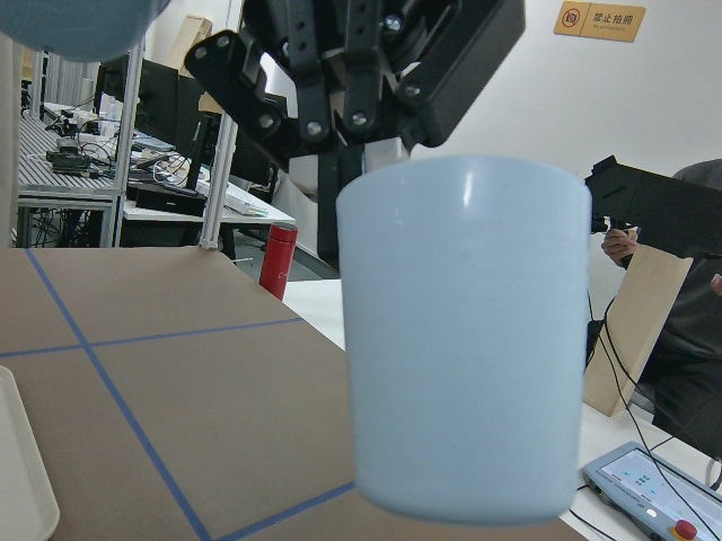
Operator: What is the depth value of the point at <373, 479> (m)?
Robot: Looks like 0.136 m.
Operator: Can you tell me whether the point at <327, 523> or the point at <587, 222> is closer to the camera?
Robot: Closer: the point at <587, 222>
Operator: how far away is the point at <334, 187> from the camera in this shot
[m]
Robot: Approximately 0.174 m.
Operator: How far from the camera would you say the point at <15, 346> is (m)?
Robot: Roughly 0.721 m.
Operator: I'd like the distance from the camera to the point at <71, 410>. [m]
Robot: 0.631 m, roughly.
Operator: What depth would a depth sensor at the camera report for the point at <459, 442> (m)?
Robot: 0.124 m.
